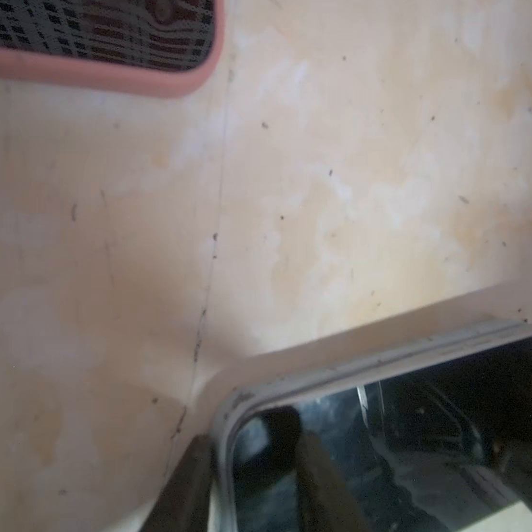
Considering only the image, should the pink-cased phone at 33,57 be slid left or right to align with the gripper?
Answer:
right
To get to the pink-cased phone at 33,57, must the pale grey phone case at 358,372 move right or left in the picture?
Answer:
left
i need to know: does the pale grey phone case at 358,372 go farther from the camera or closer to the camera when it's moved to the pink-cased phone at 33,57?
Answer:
closer
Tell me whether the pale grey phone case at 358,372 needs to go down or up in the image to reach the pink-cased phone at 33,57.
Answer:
up
